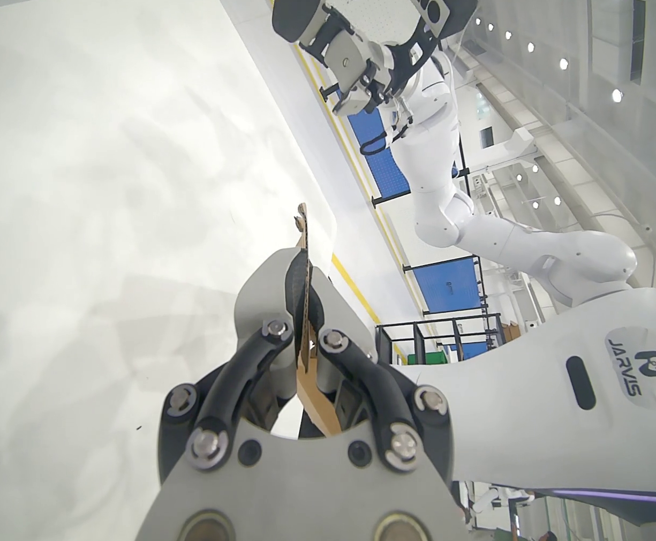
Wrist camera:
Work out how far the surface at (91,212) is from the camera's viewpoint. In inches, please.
Roughly 8.2 in.

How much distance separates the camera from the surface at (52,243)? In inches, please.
Roughly 7.1 in.

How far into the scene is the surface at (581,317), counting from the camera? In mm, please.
Roughly 375 mm.

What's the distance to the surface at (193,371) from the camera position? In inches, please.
Roughly 10.8 in.

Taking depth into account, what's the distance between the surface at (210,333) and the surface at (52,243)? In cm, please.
Roughly 17.8 cm.

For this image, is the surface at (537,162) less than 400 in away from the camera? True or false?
True.

